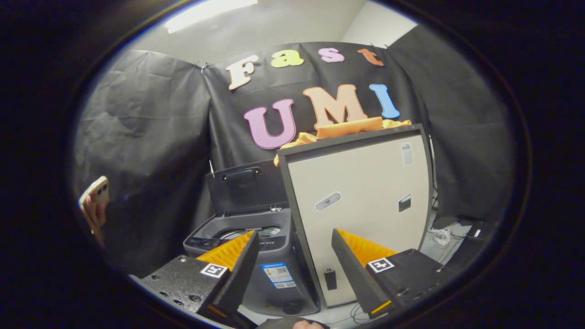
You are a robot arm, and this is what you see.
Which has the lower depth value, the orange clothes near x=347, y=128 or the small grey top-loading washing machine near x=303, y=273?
The orange clothes.

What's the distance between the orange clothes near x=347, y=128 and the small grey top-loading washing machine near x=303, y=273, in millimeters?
430 mm.

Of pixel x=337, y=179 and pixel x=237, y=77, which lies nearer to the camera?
Pixel x=337, y=179.

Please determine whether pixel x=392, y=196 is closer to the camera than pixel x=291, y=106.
Yes.

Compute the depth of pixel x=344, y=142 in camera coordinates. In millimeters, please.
266 mm.

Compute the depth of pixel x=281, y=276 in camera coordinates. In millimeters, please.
290 mm.

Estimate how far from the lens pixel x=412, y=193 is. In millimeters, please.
276 mm.

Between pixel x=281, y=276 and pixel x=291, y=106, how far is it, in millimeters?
837 mm.

